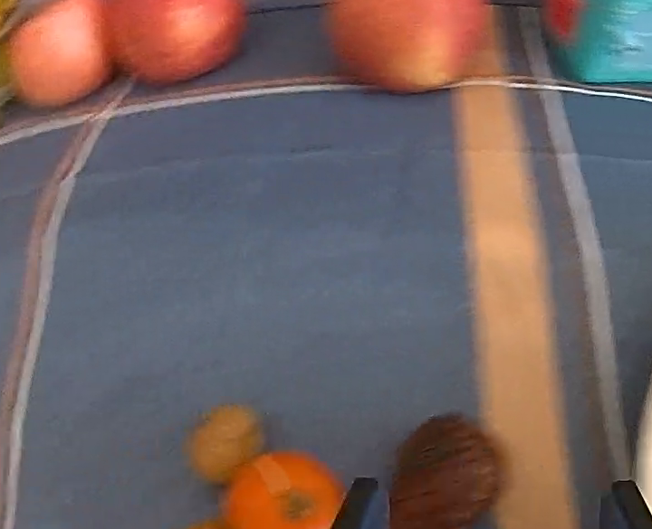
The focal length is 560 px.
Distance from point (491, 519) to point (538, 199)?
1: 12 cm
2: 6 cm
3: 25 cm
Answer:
1
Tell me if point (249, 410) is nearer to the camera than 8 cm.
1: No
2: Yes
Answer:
1
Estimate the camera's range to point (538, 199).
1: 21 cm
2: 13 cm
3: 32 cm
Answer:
1
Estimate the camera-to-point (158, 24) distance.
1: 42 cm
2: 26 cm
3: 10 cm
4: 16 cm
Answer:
2
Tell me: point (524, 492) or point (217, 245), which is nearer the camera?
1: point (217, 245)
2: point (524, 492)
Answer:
2
